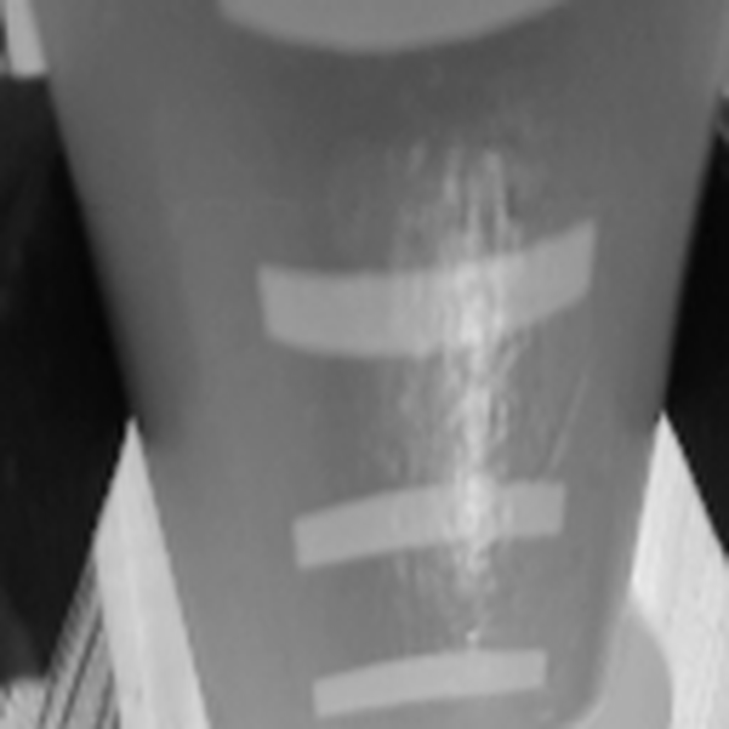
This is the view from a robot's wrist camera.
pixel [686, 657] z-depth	39.5 cm
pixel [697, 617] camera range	38.4 cm
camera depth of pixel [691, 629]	38.8 cm
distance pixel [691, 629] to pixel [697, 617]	0.7 cm
